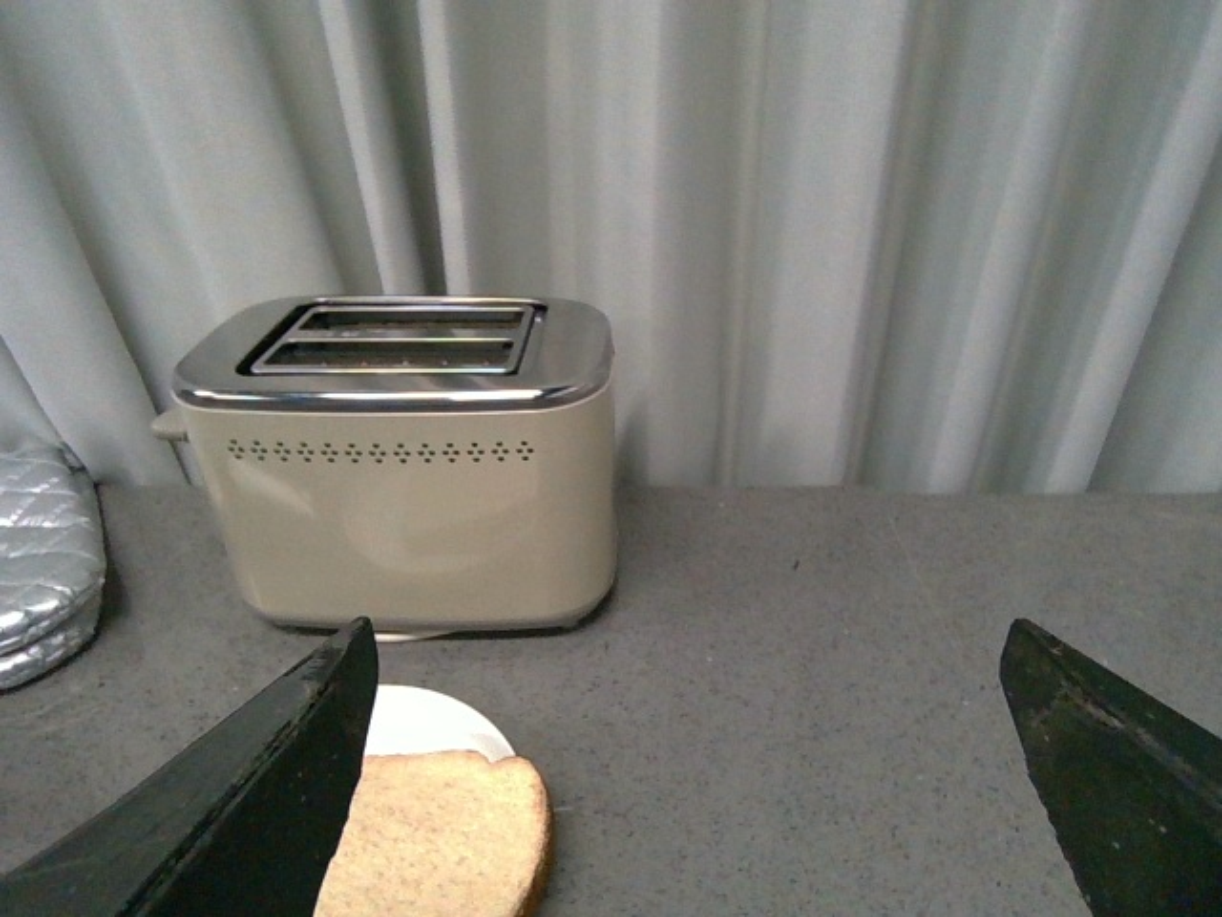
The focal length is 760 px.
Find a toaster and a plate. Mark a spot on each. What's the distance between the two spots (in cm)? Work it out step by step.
Toaster: at (409, 480), depth ≈ 42.6 cm
Plate: at (432, 723), depth ≈ 42.7 cm
Difference across the image ≈ 13.7 cm
Depth difference = 42.7 - 42.6 = 0.1 cm
Straight-line distance = sqrt(difference across the image^2 + depth difference^2) = sqrt(13.7^2 + 0.1^2) = 13.7 cm
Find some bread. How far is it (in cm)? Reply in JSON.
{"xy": [440, 831], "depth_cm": 35.8}
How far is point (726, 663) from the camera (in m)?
0.480
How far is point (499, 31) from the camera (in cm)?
52.0
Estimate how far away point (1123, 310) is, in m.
0.574
